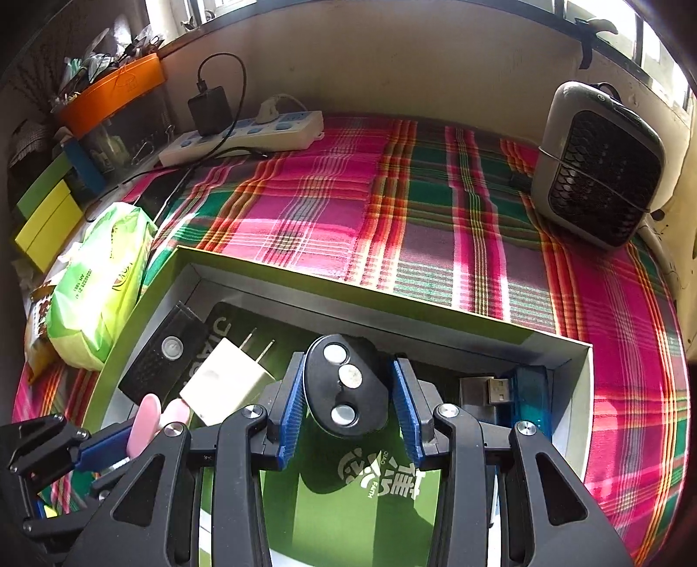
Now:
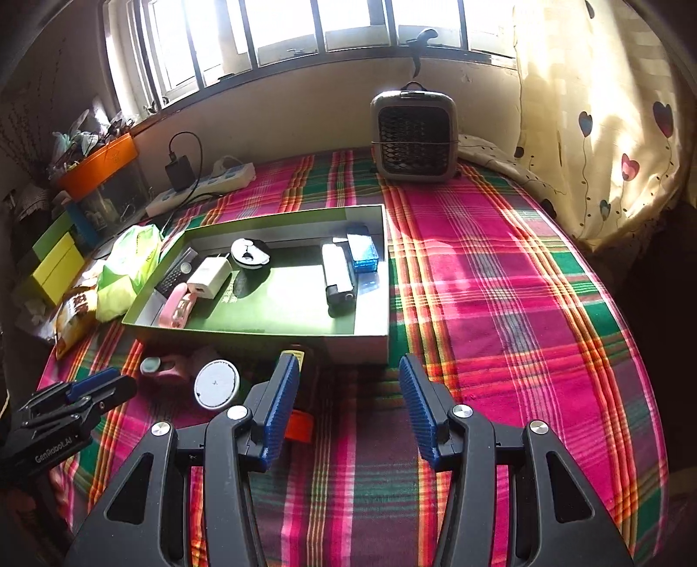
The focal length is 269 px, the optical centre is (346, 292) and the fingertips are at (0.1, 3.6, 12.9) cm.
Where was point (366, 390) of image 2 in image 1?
out of view
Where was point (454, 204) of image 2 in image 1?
[622, 307]
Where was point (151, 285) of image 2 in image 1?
[117, 364]
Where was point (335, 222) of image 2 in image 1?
[498, 341]
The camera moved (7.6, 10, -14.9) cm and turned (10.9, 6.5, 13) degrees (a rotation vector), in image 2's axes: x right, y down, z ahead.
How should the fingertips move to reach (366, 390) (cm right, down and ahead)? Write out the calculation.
Same point in image 1: out of view, so can't triangulate
Depth by eye: about 16.4 cm
Right of the camera: about 1.3 cm
Down from the camera: about 6.3 cm
Offset = (right, down, depth) - fingertips = (1.3, 6.3, 16.4) - (0.1, 3.6, 12.9) = (1.2, 2.7, 3.5) cm
Is that point where the fingertips would close? no
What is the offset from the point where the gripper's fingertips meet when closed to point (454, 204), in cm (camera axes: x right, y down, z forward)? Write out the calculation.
Same point in image 1: (622, 307)
Lens distortion: too large to triangulate
Depth by eye: about 30.5 cm
Right of the camera: about 13.5 cm
Down from the camera: about -11.1 cm
Offset = (right, down, depth) - fingertips = (13.5, -11.1, 30.5) - (0.1, 3.6, 12.9) = (13.4, -14.7, 17.6) cm
Is that point where the fingertips would close? no
